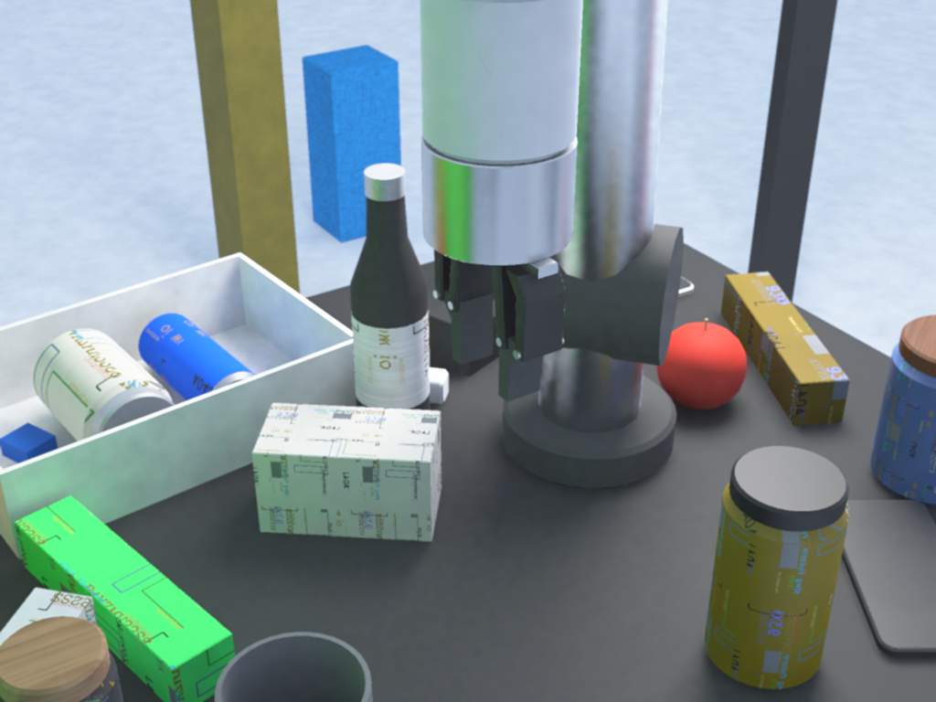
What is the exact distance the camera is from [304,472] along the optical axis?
35.23 inches

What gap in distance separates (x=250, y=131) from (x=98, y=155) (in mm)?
1154

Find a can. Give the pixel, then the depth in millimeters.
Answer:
[187,356], 1041 millimeters

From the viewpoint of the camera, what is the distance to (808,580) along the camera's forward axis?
742 mm

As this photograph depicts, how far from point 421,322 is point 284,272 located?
1.63 metres

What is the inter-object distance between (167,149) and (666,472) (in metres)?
2.69

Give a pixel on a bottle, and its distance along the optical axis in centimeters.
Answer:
(389, 303), 94.4 centimeters

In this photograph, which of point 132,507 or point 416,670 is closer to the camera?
point 416,670

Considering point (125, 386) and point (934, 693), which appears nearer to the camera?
point (934, 693)

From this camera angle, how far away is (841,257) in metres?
2.85

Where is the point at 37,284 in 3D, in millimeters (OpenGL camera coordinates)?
(-937, 144, -2735)

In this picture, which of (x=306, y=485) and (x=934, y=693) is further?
(x=306, y=485)

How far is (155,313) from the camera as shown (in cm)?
112.2

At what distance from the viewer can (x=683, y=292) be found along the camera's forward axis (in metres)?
1.24

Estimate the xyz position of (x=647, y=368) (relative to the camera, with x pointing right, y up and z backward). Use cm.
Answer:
(16.1, -1.6, -112.5)

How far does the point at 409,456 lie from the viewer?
88.6cm

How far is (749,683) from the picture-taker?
78.8 centimetres

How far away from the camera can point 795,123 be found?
7.473 ft

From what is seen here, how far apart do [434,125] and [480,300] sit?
119mm
